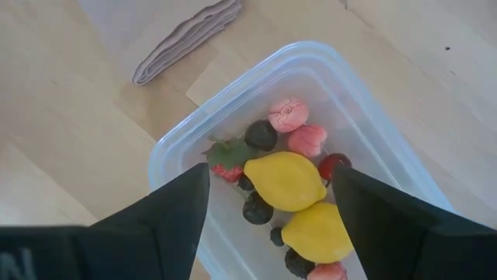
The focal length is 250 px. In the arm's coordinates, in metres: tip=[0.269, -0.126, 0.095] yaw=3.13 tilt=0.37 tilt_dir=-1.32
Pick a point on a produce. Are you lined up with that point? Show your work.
Produce: at (282, 173)
Where the gripper would land: (274, 167)
Offset right in the image: about 0.005 m
Offset up in the image: about -0.003 m
Image right, in the arm's axes = (cos(yaw), sin(yaw)) = (cos(3.13), sin(3.13)) = (-1.000, 0.012)
Image up, in the arm's axes = (-sin(yaw), cos(yaw)) = (-0.012, -1.000)
Move = offset right * image right + offset up * image up = 0.005 * (-1.000, 0.012) + (-0.003) * (-0.012, -1.000) = (-0.005, 0.003) m
Target = tip + move = (0.269, -0.126) + (-0.005, 0.003) = (0.264, -0.123) m
Distance to move = sqrt((-0.005)^2 + 0.003^2) = 0.006 m
Lined up (within 0.02 m)? 0.006 < 0.02, so yes
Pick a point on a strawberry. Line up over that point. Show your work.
Strawberry: at (228, 154)
Where the gripper would land: (274, 167)
Offset right in the image: about -0.034 m
Offset up in the image: about 0.008 m
Image right, in the arm's axes = (cos(yaw), sin(yaw)) = (cos(3.13), sin(3.13)) = (-1.000, 0.012)
Image up, in the arm's axes = (-sin(yaw), cos(yaw)) = (-0.012, -1.000)
Move = offset right * image right + offset up * image up = -0.034 * (-1.000, 0.012) + 0.008 * (-0.012, -1.000) = (0.034, -0.008) m
Target = tip + move = (0.269, -0.126) + (0.034, -0.008) = (0.303, -0.134) m
Distance to move = sqrt(0.034^2 + (-0.008)^2) = 0.035 m
Already lined up (within 0.02 m)? 0.035 >= 0.02, so no
